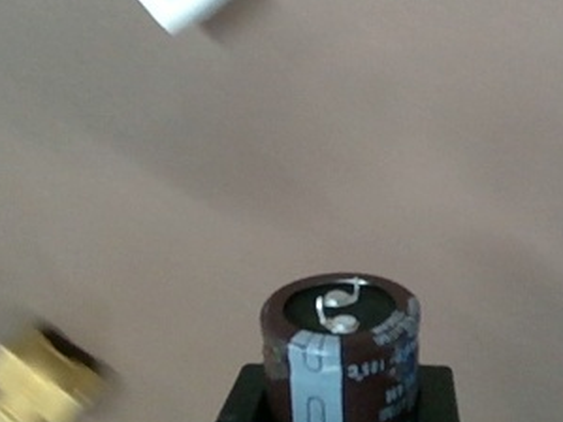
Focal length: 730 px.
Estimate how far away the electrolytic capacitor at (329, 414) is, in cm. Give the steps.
Actual span ≈ 2.7 cm
Endpoints: (272, 414), (415, 414)
Apparent span = 415 - 272 = 143 px
Distance from the camera = focal length * actual span / apparent span = 730 * 2.7 / 143 = 13.8 cm
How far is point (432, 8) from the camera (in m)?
0.236
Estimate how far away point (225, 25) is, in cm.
24.7
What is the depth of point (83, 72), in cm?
25.8
